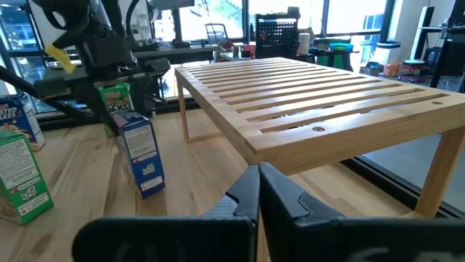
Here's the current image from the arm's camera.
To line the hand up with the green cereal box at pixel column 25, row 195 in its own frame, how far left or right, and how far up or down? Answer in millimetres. 302 mm to the left, 139 mm down
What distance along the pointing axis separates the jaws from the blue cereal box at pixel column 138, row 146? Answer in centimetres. 21.8 cm
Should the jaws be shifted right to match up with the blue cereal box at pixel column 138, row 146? no
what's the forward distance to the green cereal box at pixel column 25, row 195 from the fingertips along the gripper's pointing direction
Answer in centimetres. 17.1 cm
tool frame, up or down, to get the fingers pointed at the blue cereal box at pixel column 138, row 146 down
